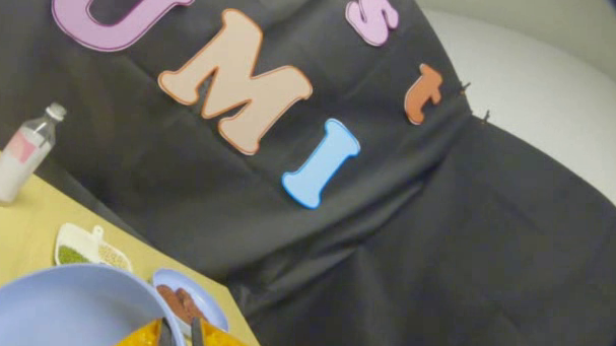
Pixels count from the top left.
Give me the depth of pixel (271, 238). Give it in cm.
100.6 cm
Which of pixel (29, 104) and pixel (24, 227) is the camera farther from?
pixel (29, 104)
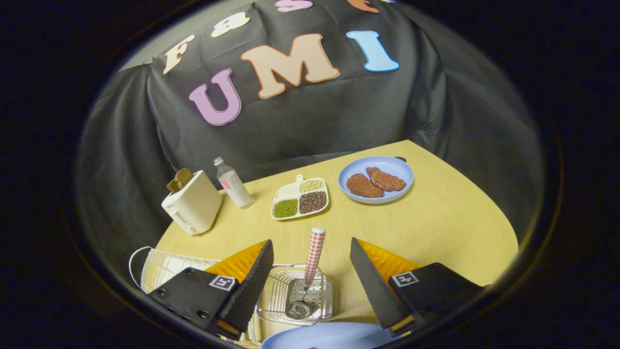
Give me the depth of pixel (255, 107). Give it in cm.
61.4 cm
Which of pixel (288, 166) and pixel (193, 185) is the camera farther from?
pixel (288, 166)
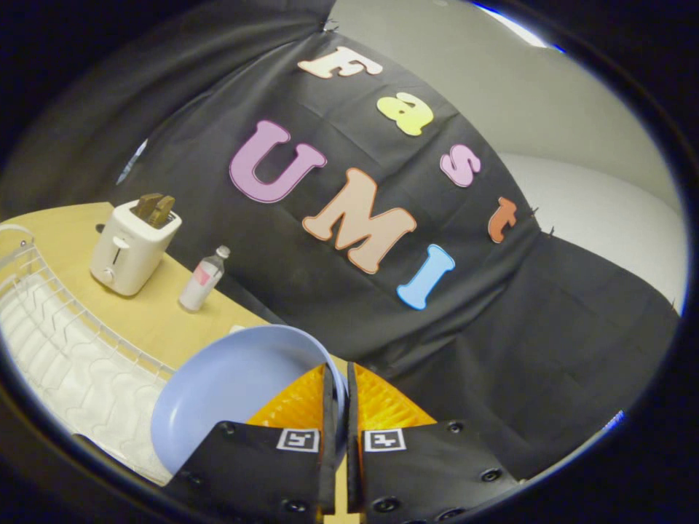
Give me the depth of pixel (376, 116). Give it in cm.
81.4 cm
Which of pixel (480, 321) and pixel (247, 222) is the camera farther from?
pixel (480, 321)
